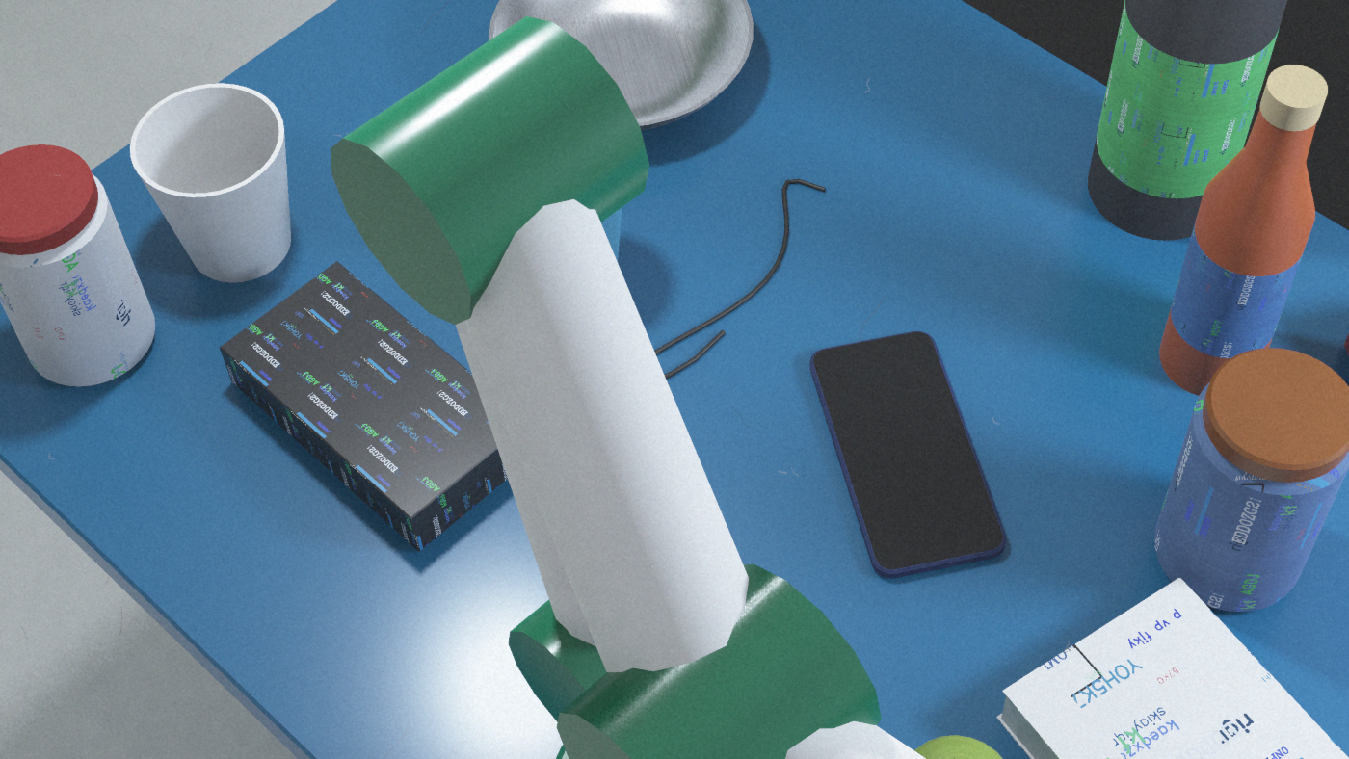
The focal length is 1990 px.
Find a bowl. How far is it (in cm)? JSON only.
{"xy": [651, 46], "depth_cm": 135.1}
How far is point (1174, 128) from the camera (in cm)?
116.5
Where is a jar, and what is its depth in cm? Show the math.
Pixel: (67, 270)
Endpoints: (14, 149), (105, 380)
Size in pixels = √((105 - 14)² + (380 - 149)²) = 248 px
True size ≈ 15.0 cm
Depth = focal length · true size / size in pixels = 1990 · 15.0 / 248 = 120.4 cm
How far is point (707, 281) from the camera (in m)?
1.236
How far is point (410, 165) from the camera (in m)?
0.641
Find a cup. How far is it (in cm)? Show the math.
Pixel: (214, 158)
Endpoints: (177, 92), (281, 260)
Size in pixels = √((281 - 177)² + (260 - 92)²) = 198 px
True size ≈ 12.0 cm
Depth = focal length · true size / size in pixels = 1990 · 12.0 / 198 = 120.6 cm
